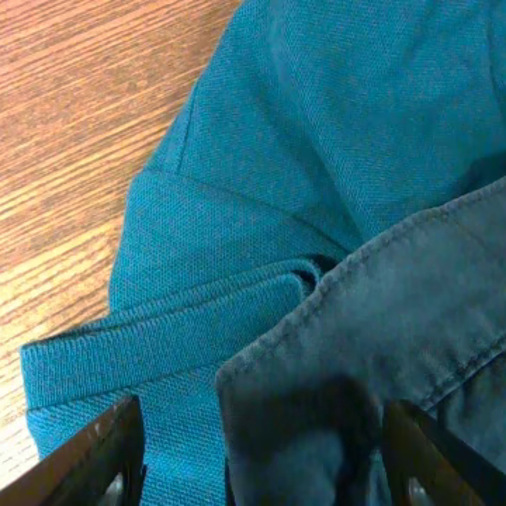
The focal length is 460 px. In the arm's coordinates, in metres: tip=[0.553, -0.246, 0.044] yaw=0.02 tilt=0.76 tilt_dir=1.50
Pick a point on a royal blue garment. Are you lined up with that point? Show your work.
Royal blue garment: pixel (370, 104)
Spot straight below the gripper: (267, 416)
Gap right in the picture ≈ 0.033 m
Gap up in the picture ≈ 0.095 m
Picture right, in the arm's axes = (cos(yaw), sin(yaw)) = (cos(0.02), sin(0.02)) = (1.000, 0.020)
Picture up, in the arm's axes = (-sin(yaw), cos(yaw)) = (-0.020, 1.000)
Move = gap right × picture right + gap up × picture up = 0.033 × (1.000, 0.020) + 0.095 × (-0.020, 1.000) = (0.031, 0.096) m
Target = tip + move = (0.553, -0.246) + (0.031, 0.096) = (0.584, -0.150) m
Distance to move = √(0.031² + 0.096²) = 0.101 m
Lined up (within 0.02 m)? 0.101 ≥ 0.02, so no
